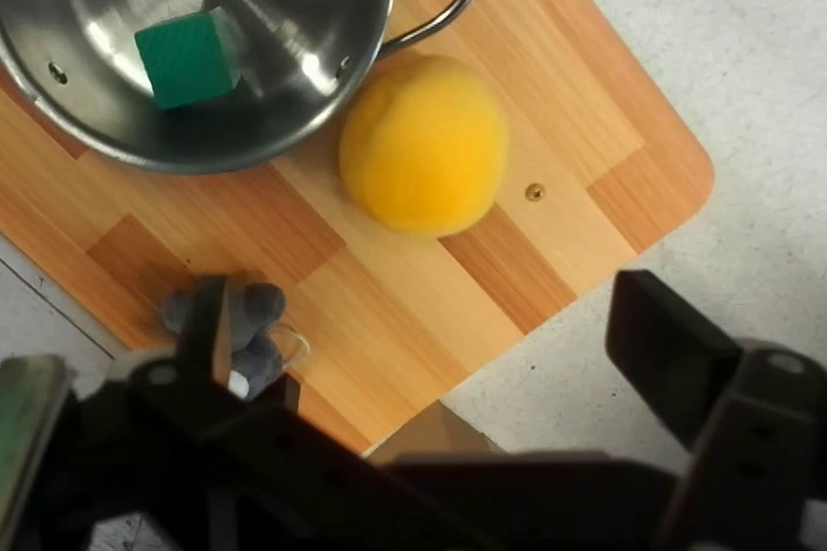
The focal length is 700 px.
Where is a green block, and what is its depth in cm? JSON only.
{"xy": [183, 47], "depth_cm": 25.5}
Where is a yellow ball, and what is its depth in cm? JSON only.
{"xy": [425, 131], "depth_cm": 27.4}
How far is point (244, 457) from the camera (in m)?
0.087
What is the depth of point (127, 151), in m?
0.244
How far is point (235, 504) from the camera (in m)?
0.090
